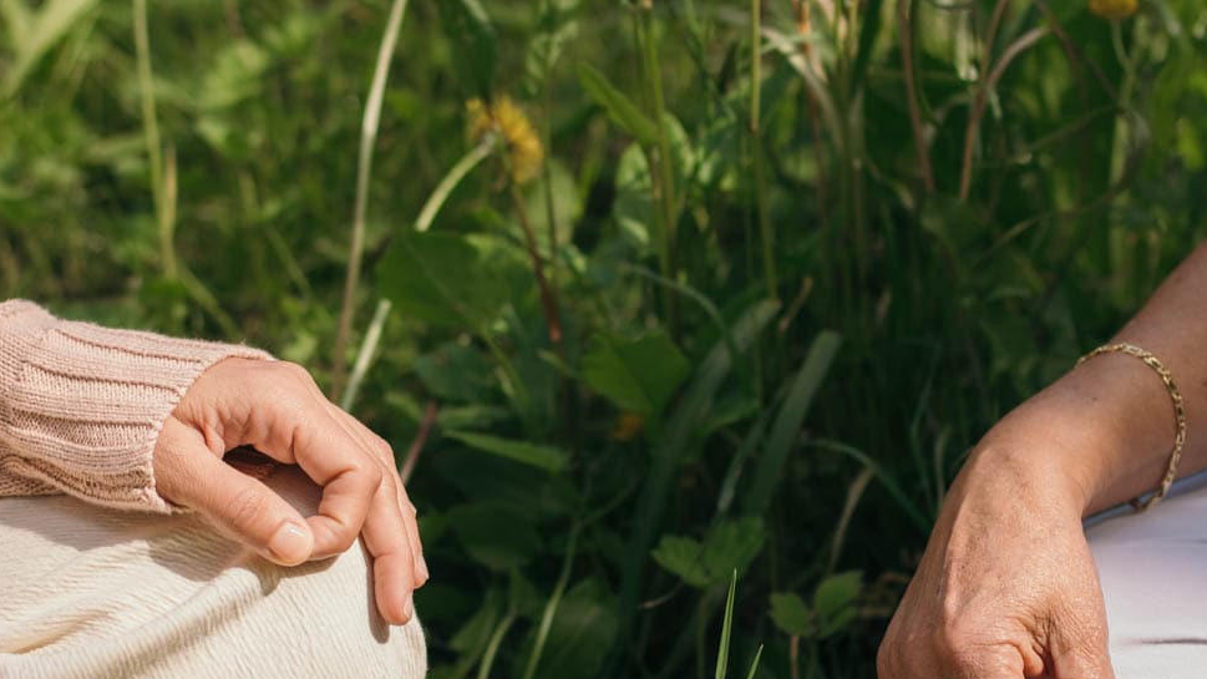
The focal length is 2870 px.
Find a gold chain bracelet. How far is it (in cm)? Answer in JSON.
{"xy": [1175, 413], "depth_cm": 118.2}
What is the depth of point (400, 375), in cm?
154.2
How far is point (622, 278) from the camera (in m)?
1.494
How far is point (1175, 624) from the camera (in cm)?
113.6
